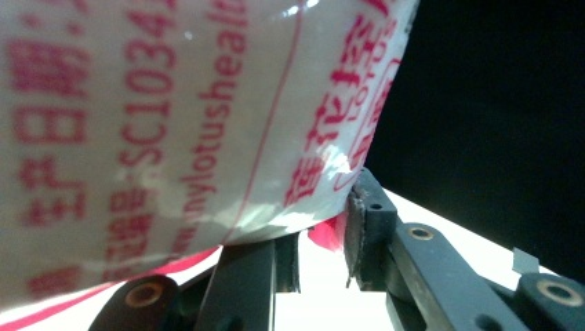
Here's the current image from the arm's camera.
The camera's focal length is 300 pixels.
Estimate the camera's range to the spot at pixel (254, 257). Use a full sentence.
The depth of the spot at pixel (254, 257) is 6.5 cm.
Find the distance between the spot at pixel (370, 233) and the camera. Use a full sentence.
Relative to the camera, the spot at pixel (370, 233) sits at a depth of 7.7 cm.
distance from camera to the spot at pixel (392, 293)? Use a full sentence.
The distance from the camera to the spot at pixel (392, 293) is 7.6 cm.
I'd like the distance from the camera to the spot at pixel (366, 248). Use a full sentence.
Seen from the camera, the spot at pixel (366, 248) lies at a depth of 7.8 cm.
Tell me the distance from the viewpoint to the spot at pixel (471, 184). Use a full sentence.
The range from the camera to the spot at pixel (471, 184) is 30.8 cm.
From where this photo was taken, how far away is the spot at pixel (461, 237)? Use a full sentence.
The distance between the lens and the spot at pixel (461, 237) is 28.2 cm.
